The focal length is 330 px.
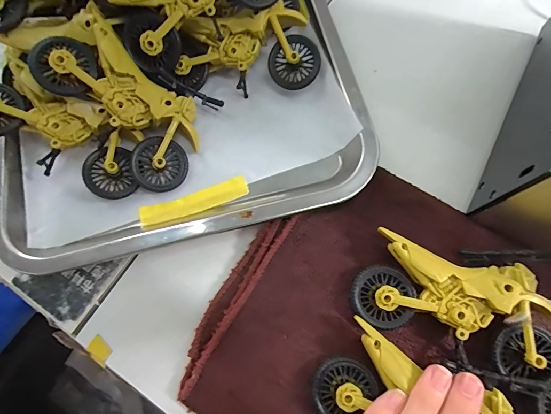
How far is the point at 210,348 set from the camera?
7.87 inches

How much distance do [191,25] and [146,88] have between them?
0.061 meters

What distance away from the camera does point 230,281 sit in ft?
0.709

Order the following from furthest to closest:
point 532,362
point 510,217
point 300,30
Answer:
point 300,30 > point 510,217 > point 532,362

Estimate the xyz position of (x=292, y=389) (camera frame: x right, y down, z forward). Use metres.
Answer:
(0.010, 0.110, 0.196)

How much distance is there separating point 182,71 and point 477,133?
0.230 m

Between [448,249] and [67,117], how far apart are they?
27.0cm

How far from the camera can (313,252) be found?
0.216 m

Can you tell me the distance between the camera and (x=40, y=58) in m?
0.207

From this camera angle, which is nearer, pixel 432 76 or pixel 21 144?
pixel 21 144

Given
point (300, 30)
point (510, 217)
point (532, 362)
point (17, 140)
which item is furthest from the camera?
point (300, 30)

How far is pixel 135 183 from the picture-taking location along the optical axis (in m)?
0.229

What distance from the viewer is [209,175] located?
237 millimetres

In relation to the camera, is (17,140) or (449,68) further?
(449,68)

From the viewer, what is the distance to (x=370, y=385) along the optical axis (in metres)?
0.190

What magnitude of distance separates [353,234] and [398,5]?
219 millimetres

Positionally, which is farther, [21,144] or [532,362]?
[21,144]

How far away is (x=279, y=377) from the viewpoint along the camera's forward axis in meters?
0.198

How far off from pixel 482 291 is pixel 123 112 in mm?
249

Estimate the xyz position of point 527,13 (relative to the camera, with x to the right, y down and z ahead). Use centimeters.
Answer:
(21.4, -16.4, 27.9)

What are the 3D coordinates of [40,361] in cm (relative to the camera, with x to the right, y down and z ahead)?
(-49.6, 32.5, 68.2)

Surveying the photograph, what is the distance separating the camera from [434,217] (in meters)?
0.222

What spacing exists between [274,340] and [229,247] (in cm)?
6.8
